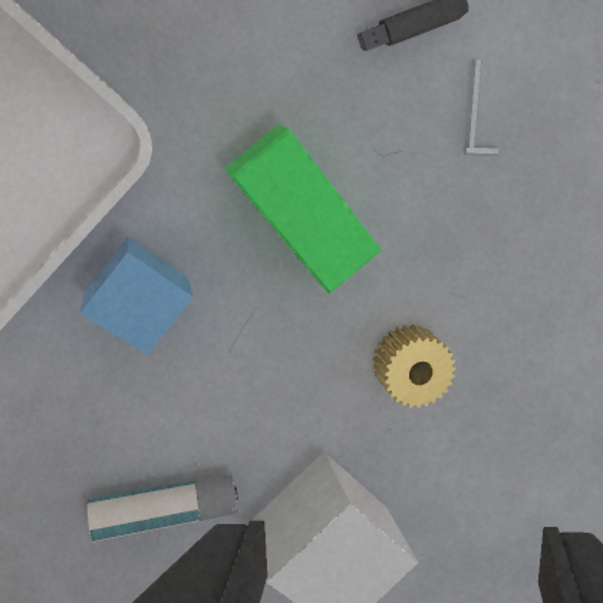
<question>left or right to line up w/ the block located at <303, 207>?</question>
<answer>left</answer>
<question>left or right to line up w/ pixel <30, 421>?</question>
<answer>left</answer>
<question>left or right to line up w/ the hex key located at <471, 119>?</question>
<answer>right</answer>
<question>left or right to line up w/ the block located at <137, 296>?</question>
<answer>left</answer>
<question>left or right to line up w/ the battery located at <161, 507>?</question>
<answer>left</answer>
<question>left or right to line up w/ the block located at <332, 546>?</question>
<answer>left</answer>
